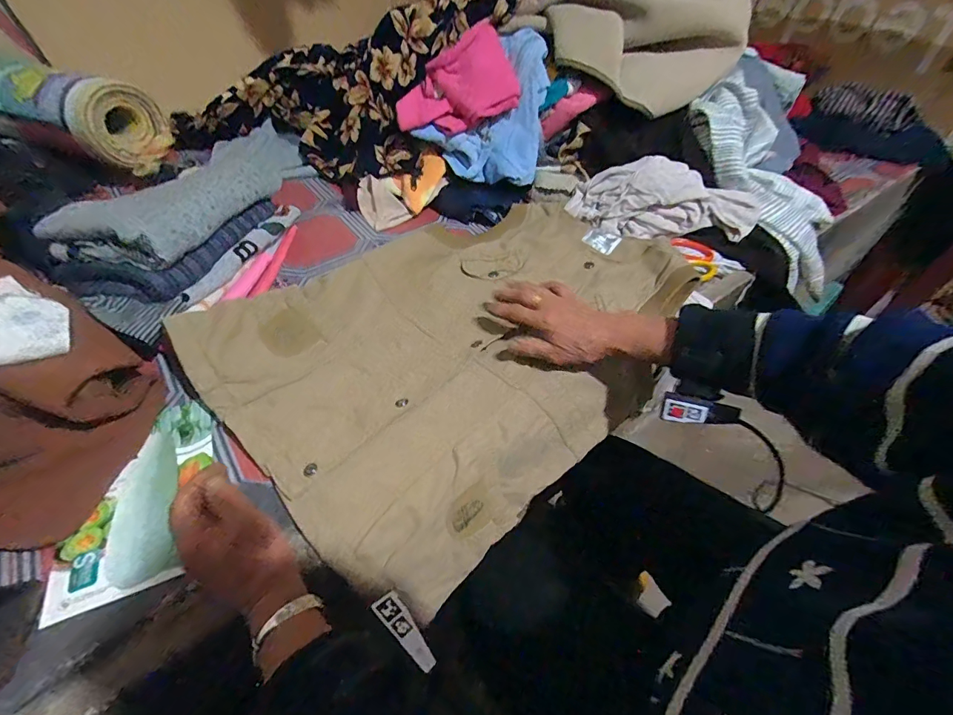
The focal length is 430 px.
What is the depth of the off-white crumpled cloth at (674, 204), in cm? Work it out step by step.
Edges: (566, 203), (760, 209)
Real size ≈ 31.7 cm
Size in pixels = sqrt((760 - 566)^2 + (209 - 203)^2) = 194 px
Depth = focal length * real size / size in pixels = 430 * 31.7 / 194 = 70.3 cm
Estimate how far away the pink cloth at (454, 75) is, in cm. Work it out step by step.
Edges: (396, 120), (512, 64)
Real size ≈ 21.7 cm
Size in pixels = sqrt((512 - 396)^2 + (120 - 64)^2) = 129 px
Depth = focal length * real size / size in pixels = 430 * 21.7 / 129 = 72.3 cm
